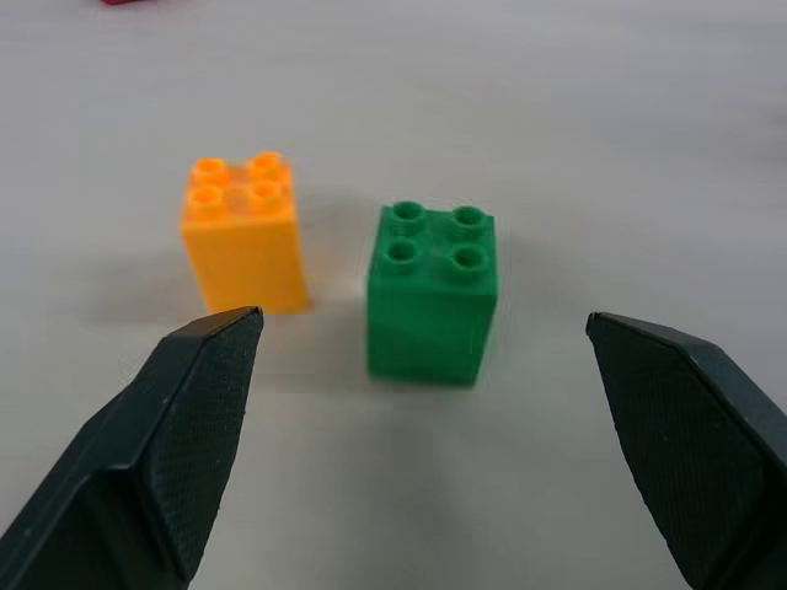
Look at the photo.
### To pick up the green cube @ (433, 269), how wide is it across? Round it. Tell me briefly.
A grasp on the green cube @ (433, 269) requires a jaw opening of about 0.03 meters.

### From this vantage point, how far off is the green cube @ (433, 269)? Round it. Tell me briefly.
The green cube @ (433, 269) has a depth from the camera of 0.12 meters.

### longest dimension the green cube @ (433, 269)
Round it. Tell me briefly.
Based on the photo, the length of the green cube @ (433, 269) is estimated at 0.05 meters.

